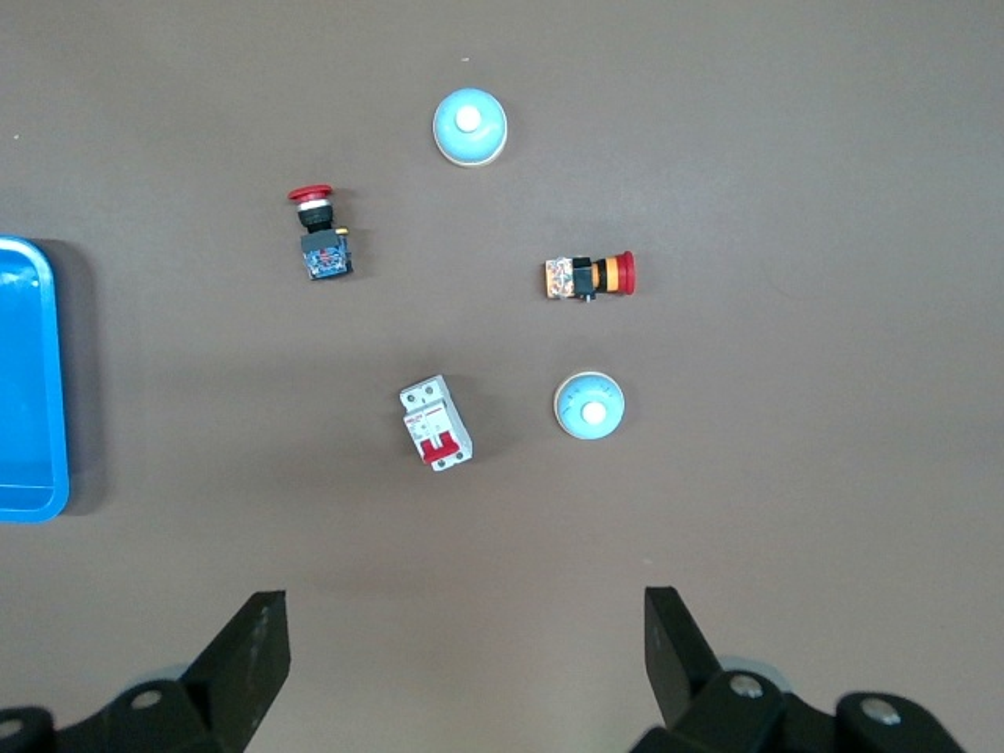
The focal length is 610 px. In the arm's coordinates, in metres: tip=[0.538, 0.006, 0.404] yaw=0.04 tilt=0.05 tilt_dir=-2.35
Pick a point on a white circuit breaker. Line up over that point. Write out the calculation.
White circuit breaker: pixel (441, 438)
Where the gripper would land: (504, 378)
Gap right in the picture ≈ -0.052 m
Gap up in the picture ≈ -0.040 m
Picture right, in the arm's axes = (cos(yaw), sin(yaw)) = (cos(0.04), sin(0.04)) = (0.999, 0.040)
Picture up, in the arm's axes = (-sin(yaw), cos(yaw)) = (-0.040, 0.999)
Move = gap right × picture right + gap up × picture up = -0.052 × (0.999, 0.040) + (-0.040) × (-0.040, 0.999) = (-0.050, -0.042) m
Target = tip + move = (0.538, 0.006) + (-0.050, -0.042) = (0.488, -0.036) m
Length of the move = √((-0.050)² + (-0.042)²) = 0.065 m
Lined up already (within 0.02 m)? 0.065 ≥ 0.02, so no
